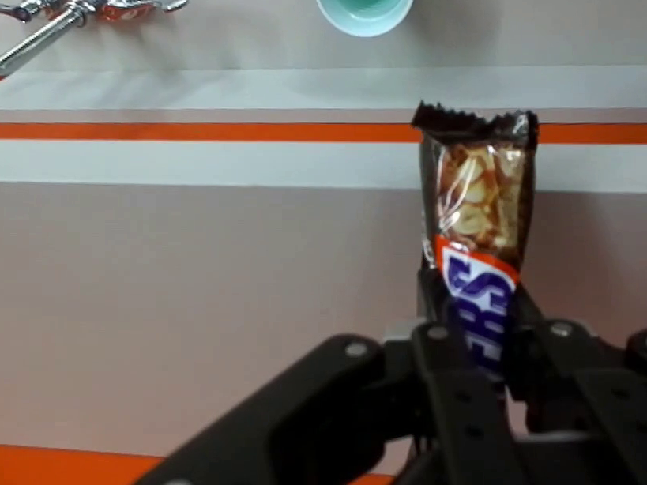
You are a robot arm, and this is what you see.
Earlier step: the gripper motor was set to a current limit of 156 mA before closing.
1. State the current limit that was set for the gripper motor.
156 mA
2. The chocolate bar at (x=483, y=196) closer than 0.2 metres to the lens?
yep
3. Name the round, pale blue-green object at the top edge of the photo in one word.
Cup
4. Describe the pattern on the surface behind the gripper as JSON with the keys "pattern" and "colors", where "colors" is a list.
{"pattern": "stripes", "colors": ["orange", "white", "pinkish-gray"]}
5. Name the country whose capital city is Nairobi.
Nairobi is the capital of Kenya.
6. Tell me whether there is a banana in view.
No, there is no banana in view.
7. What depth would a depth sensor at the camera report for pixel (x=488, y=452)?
Pixel (x=488, y=452) sits about 0.081 metres away.
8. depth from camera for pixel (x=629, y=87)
Estimated at 0.606 metres.
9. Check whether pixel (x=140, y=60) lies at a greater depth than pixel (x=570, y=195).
yep
